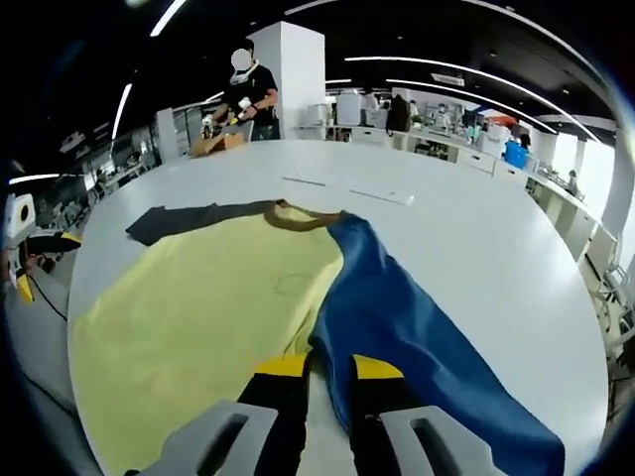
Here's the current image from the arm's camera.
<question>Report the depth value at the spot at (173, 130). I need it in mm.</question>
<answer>About 3796mm</answer>
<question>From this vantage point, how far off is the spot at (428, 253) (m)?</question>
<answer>About 0.240m</answer>
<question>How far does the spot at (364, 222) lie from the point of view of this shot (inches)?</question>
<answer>About 10.4in</answer>
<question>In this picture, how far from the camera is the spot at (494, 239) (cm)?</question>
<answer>About 26.3cm</answer>
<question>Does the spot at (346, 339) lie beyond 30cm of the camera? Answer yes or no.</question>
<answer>No</answer>
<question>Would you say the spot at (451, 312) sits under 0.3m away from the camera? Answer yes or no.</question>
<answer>Yes</answer>
